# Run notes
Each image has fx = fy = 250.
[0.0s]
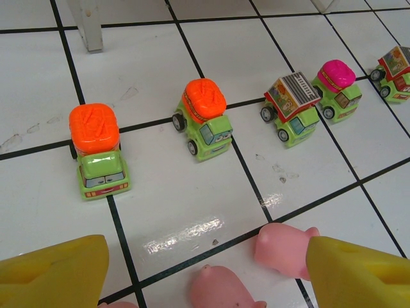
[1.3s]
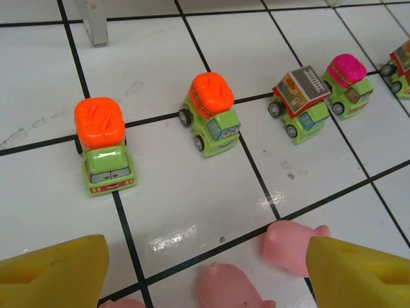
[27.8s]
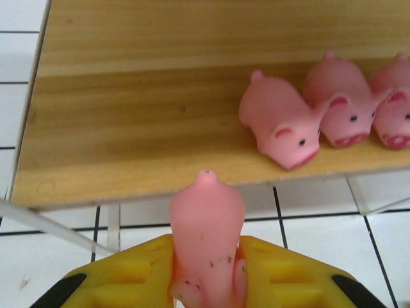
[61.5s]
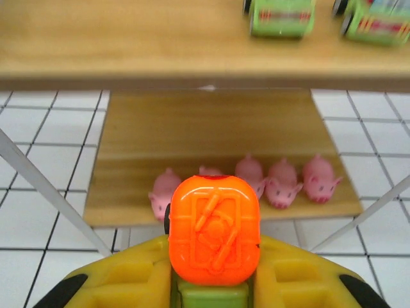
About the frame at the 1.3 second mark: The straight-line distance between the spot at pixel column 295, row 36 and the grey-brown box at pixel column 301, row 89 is 11.7 cm.
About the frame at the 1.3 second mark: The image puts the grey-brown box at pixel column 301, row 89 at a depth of 18.5 cm.
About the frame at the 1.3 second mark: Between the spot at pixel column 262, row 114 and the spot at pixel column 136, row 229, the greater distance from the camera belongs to the spot at pixel column 262, row 114.
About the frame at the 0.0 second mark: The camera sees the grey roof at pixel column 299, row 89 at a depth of 19.5 cm.
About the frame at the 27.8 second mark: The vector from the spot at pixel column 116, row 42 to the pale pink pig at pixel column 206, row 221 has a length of 13.7 cm.
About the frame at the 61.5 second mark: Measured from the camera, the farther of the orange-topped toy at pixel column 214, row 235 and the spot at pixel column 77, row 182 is the spot at pixel column 77, row 182.
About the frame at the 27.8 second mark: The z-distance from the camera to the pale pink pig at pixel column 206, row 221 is 8.2 cm.
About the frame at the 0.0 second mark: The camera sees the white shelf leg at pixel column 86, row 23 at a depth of 17.4 cm.
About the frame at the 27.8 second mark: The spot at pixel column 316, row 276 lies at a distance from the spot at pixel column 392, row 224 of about 29.6 cm.
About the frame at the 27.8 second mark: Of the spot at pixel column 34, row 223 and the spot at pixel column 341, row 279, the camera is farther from the spot at pixel column 34, row 223.
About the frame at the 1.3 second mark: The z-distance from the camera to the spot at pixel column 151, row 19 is 22.3 cm.
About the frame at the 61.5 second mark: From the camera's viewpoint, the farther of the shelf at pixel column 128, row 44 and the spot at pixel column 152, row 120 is the spot at pixel column 152, row 120.
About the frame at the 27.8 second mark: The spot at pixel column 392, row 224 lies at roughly 28.6 cm from the camera.
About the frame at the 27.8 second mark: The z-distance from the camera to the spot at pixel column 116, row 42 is 16.3 cm.
